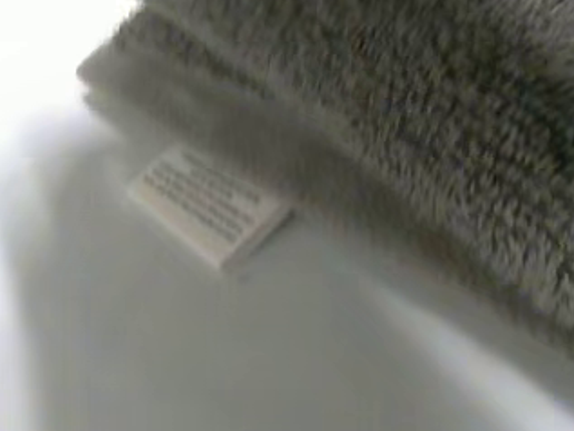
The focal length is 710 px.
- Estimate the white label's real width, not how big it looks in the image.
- 44 millimetres
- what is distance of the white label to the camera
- 360 millimetres
